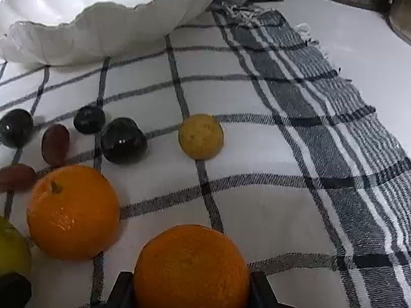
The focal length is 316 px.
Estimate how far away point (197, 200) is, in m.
0.167
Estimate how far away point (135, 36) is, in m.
0.230
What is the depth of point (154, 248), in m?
0.112
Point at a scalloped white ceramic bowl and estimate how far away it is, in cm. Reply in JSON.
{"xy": [95, 43], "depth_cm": 22.1}
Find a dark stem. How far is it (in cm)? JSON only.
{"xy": [56, 187], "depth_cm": 12.9}
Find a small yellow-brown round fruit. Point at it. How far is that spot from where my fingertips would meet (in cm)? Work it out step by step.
Where the fingertips would meet: at (194, 281), depth ~ 12.9 cm
Small yellow-brown round fruit: at (201, 136), depth ~ 17.2 cm
Forward = object depth - fingertip depth = 17.2 - 12.9 = 4.3 cm
Right of the fingertips ~ 0.4 cm
Down from the fingertips ~ -6.9 cm
Straight-line distance = sqrt(forward**2 + right**2 + down**2) = sqrt(4.3**2 + 0.4**2 + (-6.9)**2) = 8.1 cm
